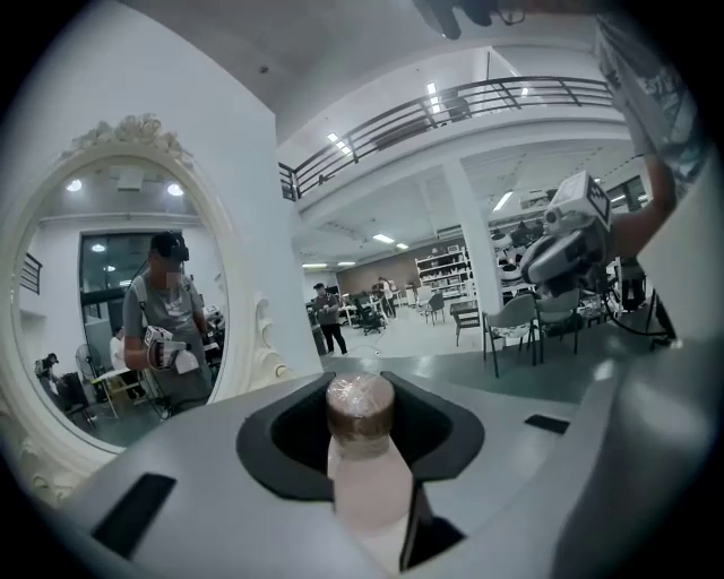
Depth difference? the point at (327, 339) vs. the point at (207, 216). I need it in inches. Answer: 124.5 inches
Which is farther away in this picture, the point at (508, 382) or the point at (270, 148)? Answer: the point at (508, 382)
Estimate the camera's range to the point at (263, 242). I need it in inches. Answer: 16.3 inches
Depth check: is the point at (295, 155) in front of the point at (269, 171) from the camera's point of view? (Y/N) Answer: N
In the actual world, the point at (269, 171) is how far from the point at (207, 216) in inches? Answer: 12.5 inches
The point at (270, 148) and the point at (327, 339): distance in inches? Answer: 132.0 inches
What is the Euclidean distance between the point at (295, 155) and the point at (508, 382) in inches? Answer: 207.3 inches
